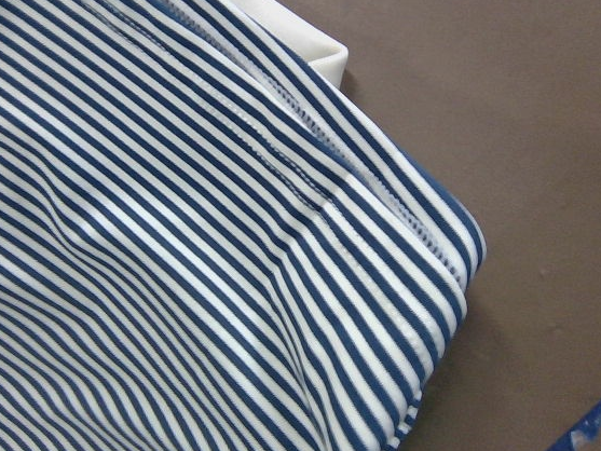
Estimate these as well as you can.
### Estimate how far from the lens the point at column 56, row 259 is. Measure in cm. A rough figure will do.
Roughly 22 cm from the viewpoint.

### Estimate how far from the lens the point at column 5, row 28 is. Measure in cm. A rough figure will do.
Roughly 21 cm from the viewpoint.

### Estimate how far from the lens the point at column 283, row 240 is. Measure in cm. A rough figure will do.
Roughly 19 cm from the viewpoint.

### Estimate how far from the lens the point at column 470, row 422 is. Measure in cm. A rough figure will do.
Roughly 21 cm from the viewpoint.

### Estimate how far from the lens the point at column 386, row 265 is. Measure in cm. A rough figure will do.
Roughly 17 cm from the viewpoint.

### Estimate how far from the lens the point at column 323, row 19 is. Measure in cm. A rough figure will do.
Roughly 20 cm from the viewpoint.

